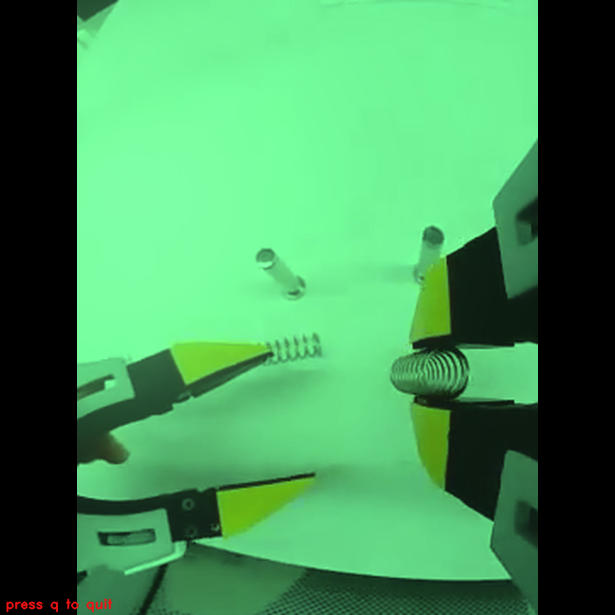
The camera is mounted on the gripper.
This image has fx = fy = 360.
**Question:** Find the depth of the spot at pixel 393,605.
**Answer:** 19cm

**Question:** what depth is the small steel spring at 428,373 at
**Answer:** 12cm

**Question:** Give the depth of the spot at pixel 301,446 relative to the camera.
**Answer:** 22cm

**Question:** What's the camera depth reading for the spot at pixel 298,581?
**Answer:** 21cm

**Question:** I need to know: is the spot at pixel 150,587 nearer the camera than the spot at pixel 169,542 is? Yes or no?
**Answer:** no

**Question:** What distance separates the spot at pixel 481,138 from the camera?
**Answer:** 24cm

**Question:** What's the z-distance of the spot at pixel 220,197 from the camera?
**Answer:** 29cm

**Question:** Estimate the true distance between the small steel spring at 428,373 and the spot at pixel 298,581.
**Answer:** 21cm

